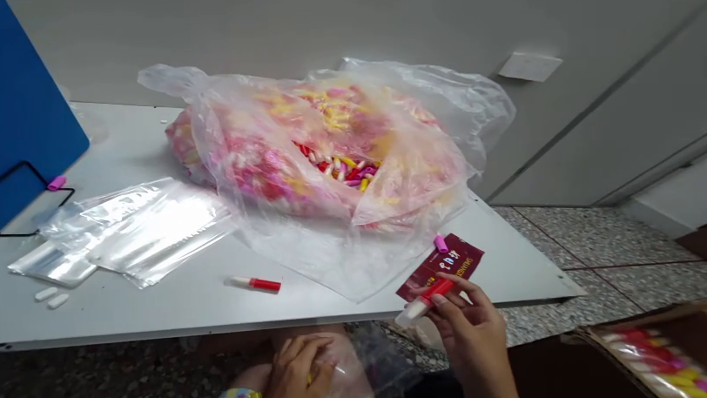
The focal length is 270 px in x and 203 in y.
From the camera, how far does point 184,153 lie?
1.721 feet

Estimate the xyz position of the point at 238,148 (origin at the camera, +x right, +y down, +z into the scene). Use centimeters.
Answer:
(-21.3, -12.4, 48.0)

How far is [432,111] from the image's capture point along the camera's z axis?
779 millimetres

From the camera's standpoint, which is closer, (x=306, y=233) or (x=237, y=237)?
(x=237, y=237)

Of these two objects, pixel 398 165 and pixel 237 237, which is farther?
pixel 398 165

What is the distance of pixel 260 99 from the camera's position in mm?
636

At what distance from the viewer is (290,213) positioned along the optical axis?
1.684ft

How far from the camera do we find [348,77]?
0.828 metres

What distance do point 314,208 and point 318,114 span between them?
13.91 inches

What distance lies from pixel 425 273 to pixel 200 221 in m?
0.414

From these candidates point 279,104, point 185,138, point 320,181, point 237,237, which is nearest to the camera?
point 237,237

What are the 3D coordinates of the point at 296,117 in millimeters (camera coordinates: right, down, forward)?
(-132, -250, 619)

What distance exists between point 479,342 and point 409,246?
232 mm

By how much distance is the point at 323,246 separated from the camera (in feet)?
1.579

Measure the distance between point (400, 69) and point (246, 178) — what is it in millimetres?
617

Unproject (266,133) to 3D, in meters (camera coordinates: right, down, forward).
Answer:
(-0.176, -0.177, 0.533)

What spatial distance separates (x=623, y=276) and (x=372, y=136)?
7.031ft

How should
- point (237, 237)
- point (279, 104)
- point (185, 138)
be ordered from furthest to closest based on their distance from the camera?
point (279, 104), point (185, 138), point (237, 237)

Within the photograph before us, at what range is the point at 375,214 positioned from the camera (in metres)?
0.507

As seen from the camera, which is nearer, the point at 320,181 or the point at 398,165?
the point at 320,181

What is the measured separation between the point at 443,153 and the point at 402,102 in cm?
26.0

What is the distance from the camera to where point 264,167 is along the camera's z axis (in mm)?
471

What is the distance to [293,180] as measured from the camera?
19.14 inches
